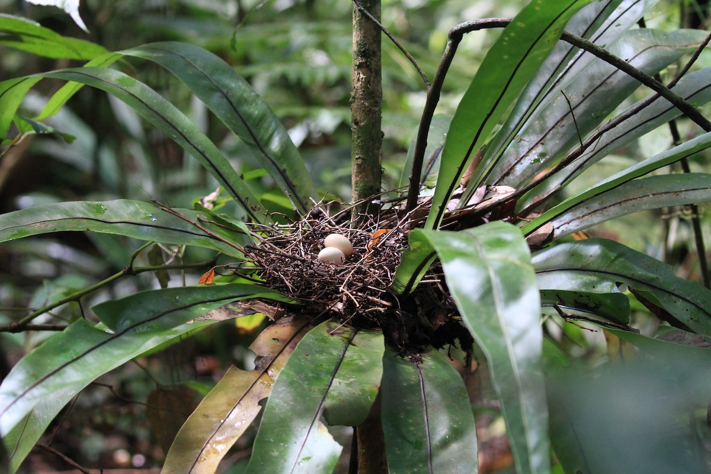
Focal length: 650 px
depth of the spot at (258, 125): 33.7 in.
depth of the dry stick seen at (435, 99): 24.9 in.
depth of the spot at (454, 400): 24.7 in.
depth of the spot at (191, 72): 32.7 in.
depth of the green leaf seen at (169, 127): 31.2 in.
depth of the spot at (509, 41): 22.1 in.
